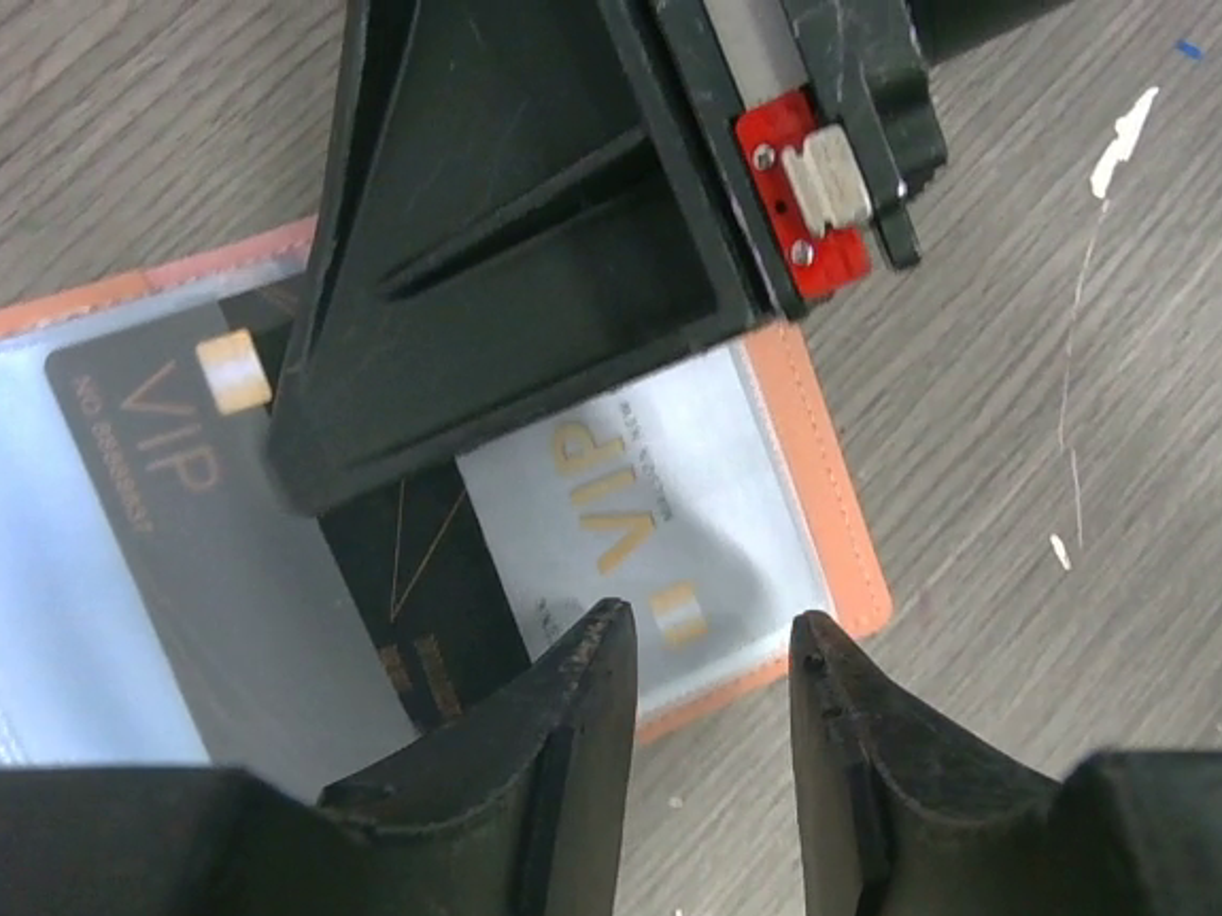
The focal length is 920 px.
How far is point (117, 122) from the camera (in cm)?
14.1
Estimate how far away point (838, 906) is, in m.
0.085
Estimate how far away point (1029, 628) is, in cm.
20.1
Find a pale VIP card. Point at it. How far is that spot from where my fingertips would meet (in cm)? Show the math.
Where the fingertips would meet: at (709, 626), depth ≈ 14.9 cm
Pale VIP card: at (634, 500), depth ≈ 16.3 cm
Ahead = object depth - fingertip depth = 16.3 - 14.9 = 1.4 cm
Right of the fingertips ≈ -1.3 cm
Down from the fingertips ≈ -2.1 cm
Distance = √(ahead² + right² + down²) = √(1.4² + (-1.3)² + (-2.1)²) = 2.8 cm
